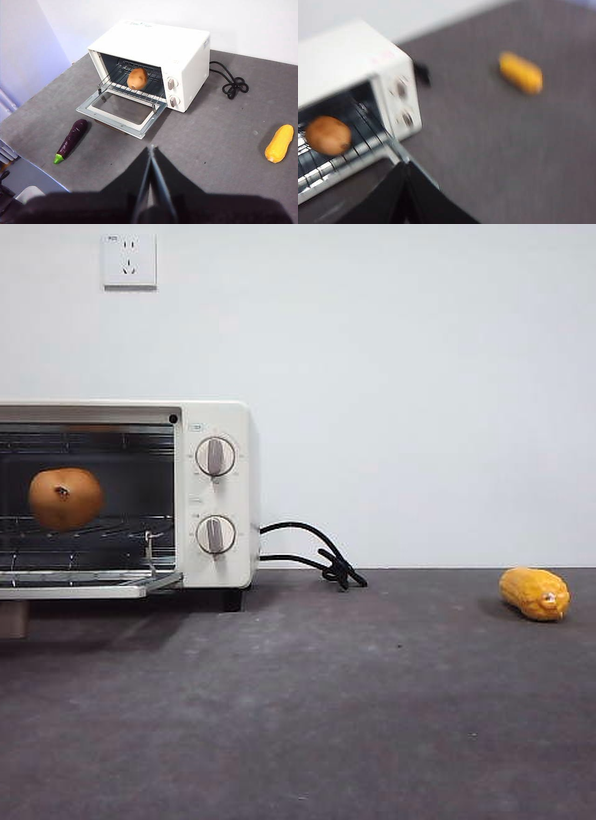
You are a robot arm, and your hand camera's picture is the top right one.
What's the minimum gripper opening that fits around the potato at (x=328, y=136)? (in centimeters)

7.5 cm

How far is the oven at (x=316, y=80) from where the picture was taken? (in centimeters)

50.9 cm

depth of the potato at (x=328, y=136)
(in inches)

20.4 in

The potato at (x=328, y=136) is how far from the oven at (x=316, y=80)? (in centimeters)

9.4 cm

